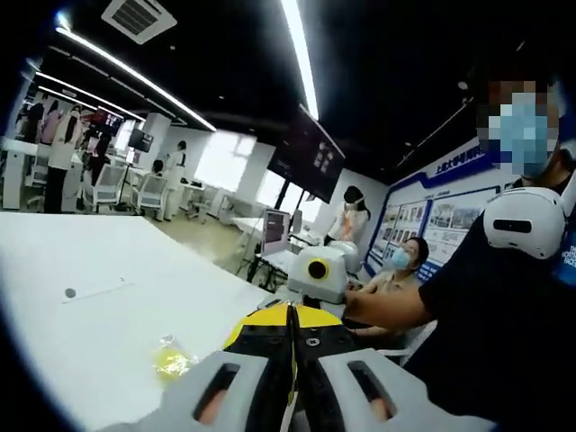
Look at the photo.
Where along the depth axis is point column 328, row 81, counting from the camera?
Maybe 82.3 inches.
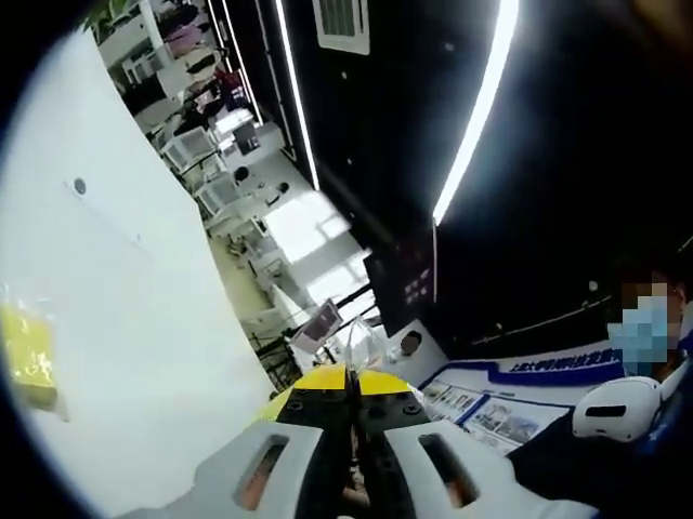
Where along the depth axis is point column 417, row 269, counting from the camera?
Maybe 38.3 inches.
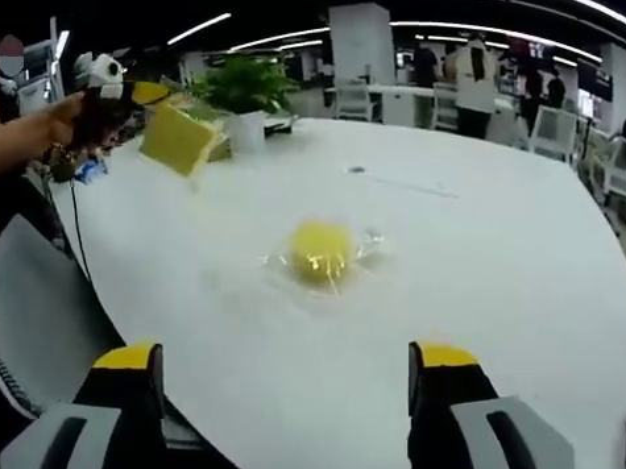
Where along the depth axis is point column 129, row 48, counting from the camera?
Maybe 144.5 inches.
